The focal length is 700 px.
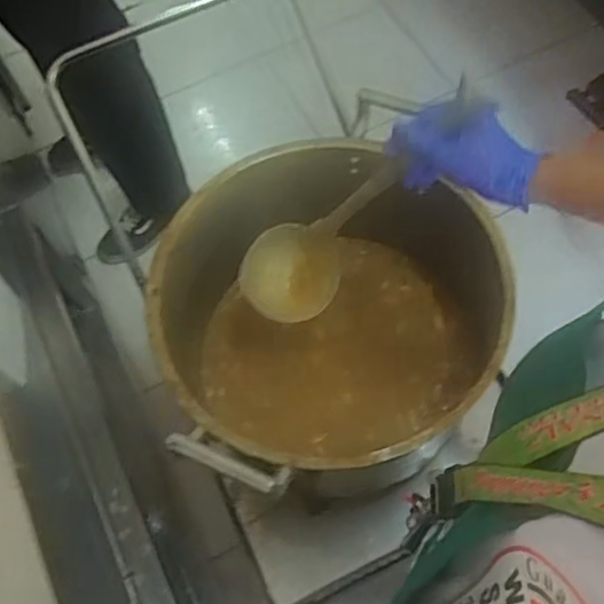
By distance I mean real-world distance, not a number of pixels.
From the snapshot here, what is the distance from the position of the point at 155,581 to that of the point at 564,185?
2.315 feet

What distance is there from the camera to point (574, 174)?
55.2cm

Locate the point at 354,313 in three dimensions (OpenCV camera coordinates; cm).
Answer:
(7.6, 1.6, 99.9)

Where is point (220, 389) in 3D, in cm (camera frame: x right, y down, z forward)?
(-11.5, 12.3, 99.1)

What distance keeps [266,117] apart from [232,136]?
11.3 cm

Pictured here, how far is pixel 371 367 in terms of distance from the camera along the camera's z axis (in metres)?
0.966

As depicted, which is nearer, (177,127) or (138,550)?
(138,550)

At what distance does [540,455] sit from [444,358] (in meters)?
0.656

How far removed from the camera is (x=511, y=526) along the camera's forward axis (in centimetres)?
28.0

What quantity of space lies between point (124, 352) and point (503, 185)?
1106mm

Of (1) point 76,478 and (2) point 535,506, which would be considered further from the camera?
(1) point 76,478

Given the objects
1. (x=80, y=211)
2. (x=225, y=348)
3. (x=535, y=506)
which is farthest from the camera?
(x=80, y=211)

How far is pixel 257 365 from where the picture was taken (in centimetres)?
96.7

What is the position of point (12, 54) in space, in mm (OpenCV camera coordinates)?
(-672, -574, 1634)

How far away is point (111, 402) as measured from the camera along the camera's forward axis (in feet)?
4.807

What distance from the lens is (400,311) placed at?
0.993 m

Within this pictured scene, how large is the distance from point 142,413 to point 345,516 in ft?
2.041

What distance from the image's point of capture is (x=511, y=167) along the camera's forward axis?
58.0 cm

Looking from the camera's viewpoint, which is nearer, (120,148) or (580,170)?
(580,170)

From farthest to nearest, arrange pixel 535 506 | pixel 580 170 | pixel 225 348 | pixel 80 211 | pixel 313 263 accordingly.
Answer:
pixel 80 211 > pixel 225 348 > pixel 313 263 > pixel 580 170 > pixel 535 506

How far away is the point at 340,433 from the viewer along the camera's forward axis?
93.5 cm

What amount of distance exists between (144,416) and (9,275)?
0.504m

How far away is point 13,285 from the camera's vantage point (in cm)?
109.3
